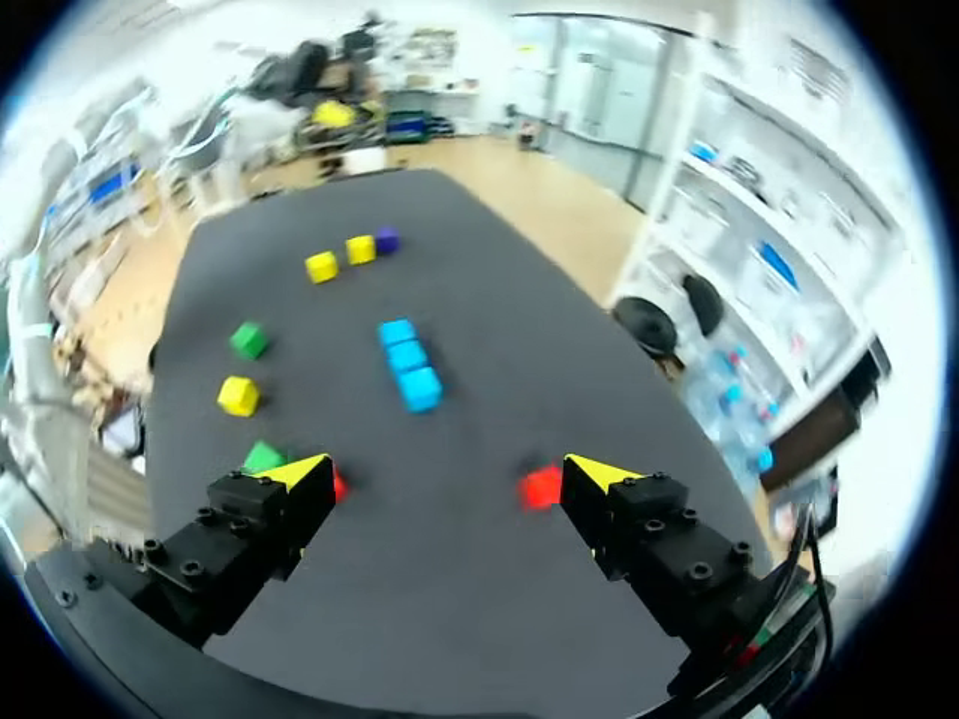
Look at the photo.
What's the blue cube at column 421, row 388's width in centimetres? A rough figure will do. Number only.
4
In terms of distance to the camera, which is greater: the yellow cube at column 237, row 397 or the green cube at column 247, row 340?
green cube
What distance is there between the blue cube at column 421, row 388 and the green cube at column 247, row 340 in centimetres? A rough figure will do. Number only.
22
